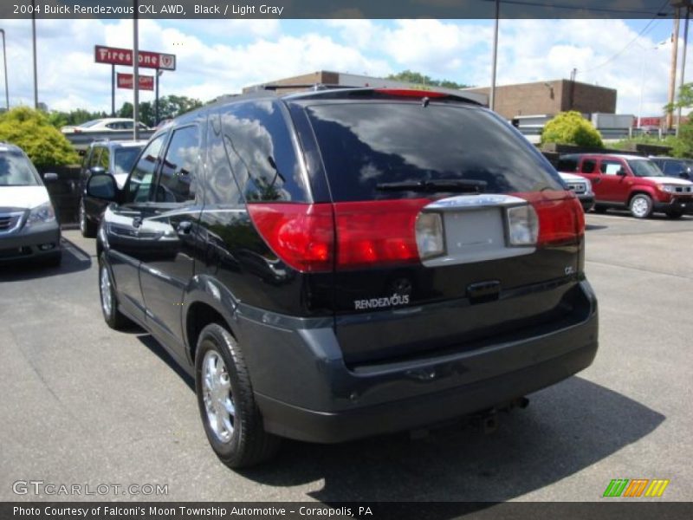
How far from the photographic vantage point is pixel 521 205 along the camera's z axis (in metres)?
3.13

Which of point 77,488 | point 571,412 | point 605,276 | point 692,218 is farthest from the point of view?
point 692,218

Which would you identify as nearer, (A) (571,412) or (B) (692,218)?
(A) (571,412)

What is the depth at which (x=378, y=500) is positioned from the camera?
305 cm

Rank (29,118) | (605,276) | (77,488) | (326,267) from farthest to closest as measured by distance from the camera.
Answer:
(29,118)
(605,276)
(77,488)
(326,267)

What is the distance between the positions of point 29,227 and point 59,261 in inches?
34.0

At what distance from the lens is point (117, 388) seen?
452 cm

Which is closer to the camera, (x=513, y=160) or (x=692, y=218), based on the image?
(x=513, y=160)

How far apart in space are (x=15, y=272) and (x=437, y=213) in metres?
7.93

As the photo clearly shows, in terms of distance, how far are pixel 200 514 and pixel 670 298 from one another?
6.23 m

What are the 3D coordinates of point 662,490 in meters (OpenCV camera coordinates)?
(1.52, 1.11, 3.12)

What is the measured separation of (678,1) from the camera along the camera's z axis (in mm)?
34438

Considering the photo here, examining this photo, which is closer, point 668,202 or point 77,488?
point 77,488

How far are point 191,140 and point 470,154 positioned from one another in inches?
67.7

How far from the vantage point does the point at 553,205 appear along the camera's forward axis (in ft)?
10.9

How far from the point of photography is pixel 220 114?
365 centimetres

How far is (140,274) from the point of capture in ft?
14.9

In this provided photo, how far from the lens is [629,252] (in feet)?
35.8

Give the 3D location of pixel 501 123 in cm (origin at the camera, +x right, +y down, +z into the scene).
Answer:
(87, -77, 364)

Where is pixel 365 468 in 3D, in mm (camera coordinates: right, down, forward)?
(97, 1082, 3365)

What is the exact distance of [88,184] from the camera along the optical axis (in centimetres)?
513

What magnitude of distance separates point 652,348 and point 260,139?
393cm

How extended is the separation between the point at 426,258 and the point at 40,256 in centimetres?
740
